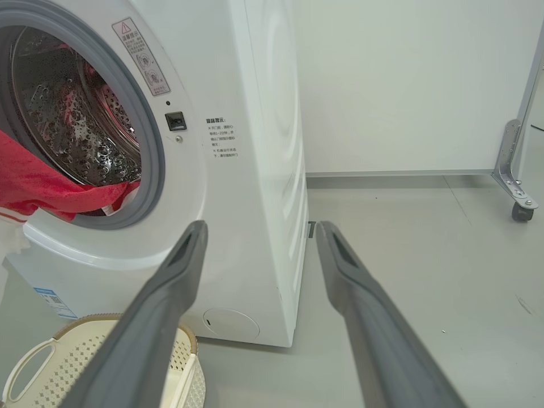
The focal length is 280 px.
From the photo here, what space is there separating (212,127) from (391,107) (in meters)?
0.67

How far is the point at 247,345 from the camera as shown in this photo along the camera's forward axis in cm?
53.8

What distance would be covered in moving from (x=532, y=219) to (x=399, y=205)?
319mm

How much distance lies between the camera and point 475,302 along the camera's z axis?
57.8cm

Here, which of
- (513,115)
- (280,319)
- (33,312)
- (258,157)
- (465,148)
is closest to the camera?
(258,157)

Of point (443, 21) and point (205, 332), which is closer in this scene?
point (205, 332)

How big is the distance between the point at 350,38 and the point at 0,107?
73.9 cm

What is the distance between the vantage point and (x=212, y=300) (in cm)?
45.1

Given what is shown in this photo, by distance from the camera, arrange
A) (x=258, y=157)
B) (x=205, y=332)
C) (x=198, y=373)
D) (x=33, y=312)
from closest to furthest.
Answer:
(x=258, y=157) < (x=198, y=373) < (x=205, y=332) < (x=33, y=312)

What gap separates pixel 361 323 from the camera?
0.222 feet

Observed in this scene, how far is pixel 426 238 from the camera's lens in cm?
74.4

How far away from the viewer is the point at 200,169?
322mm

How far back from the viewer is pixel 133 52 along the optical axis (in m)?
0.27

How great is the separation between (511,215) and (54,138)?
3.596 feet

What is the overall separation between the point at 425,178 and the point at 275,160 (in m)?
0.79

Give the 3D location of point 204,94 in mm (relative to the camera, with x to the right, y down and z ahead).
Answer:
(-66, -106, 263)

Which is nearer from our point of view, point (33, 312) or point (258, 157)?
point (258, 157)

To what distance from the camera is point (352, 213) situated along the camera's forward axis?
867 millimetres

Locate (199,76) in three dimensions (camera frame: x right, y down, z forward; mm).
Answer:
(-68, -120, 255)

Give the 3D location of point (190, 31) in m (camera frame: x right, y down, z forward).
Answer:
(-0.071, -0.151, 0.234)

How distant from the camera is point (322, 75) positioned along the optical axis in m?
0.77

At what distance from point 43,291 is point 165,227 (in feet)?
1.26

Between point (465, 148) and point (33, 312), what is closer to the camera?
point (33, 312)
